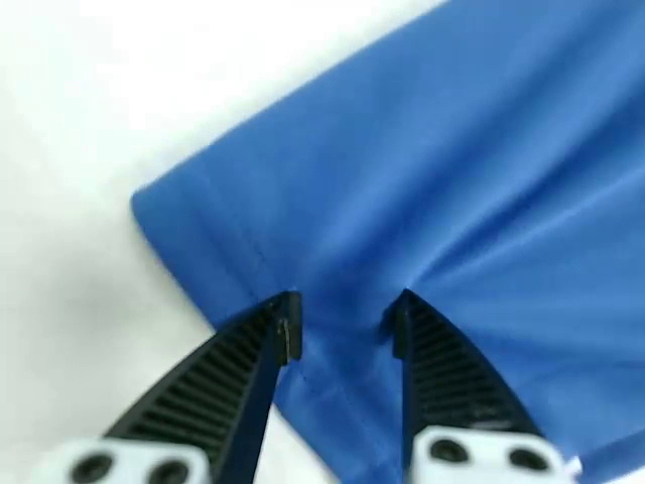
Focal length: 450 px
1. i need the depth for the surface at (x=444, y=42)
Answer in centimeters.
11.0cm.
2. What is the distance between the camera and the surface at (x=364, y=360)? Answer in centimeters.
13.9cm.
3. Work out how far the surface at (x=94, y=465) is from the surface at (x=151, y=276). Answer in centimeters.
6.6cm.
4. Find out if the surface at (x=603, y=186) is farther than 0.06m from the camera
Yes.
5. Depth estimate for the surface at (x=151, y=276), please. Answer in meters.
0.132m.
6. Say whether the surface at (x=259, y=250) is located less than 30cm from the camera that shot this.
Yes.
